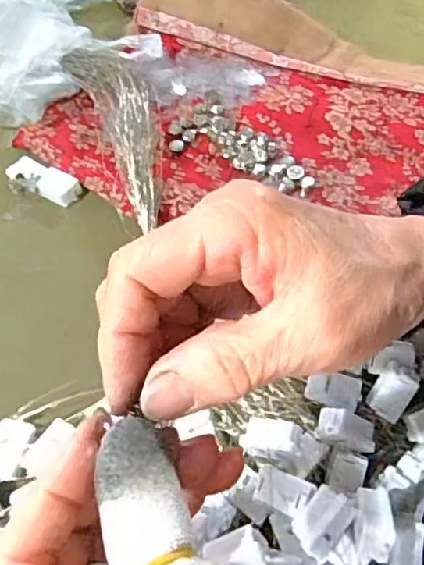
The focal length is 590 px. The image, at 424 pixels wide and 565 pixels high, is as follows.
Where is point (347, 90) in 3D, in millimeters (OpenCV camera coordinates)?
(101, -142, 418)

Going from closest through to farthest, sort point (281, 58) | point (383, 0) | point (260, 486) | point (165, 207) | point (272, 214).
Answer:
1. point (272, 214)
2. point (260, 486)
3. point (165, 207)
4. point (281, 58)
5. point (383, 0)

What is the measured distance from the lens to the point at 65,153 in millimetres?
417

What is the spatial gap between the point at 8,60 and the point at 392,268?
31.0cm

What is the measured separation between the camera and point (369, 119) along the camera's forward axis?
40.5 cm

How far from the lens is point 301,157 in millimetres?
399

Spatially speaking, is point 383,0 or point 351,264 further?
point 383,0

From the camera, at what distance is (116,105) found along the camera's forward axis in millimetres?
392

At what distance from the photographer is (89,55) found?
0.425 m

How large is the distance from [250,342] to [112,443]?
4.8cm

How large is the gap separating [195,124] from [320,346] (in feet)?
0.921

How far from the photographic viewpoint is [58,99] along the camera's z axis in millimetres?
440

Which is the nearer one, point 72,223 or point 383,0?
point 72,223

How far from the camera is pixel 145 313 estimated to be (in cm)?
18.7

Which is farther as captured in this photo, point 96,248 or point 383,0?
point 383,0

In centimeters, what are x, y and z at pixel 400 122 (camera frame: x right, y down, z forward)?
(13.3, -11.4, 40.0)

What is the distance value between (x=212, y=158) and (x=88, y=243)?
0.101 m

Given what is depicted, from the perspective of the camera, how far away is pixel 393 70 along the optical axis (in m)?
0.424

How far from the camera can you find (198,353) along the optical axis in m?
0.184

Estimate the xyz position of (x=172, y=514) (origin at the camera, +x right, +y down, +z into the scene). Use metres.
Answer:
(-0.010, 0.061, 0.172)

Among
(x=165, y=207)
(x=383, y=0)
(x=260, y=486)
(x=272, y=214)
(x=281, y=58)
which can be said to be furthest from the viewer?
(x=383, y=0)

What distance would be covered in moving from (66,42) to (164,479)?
0.361m
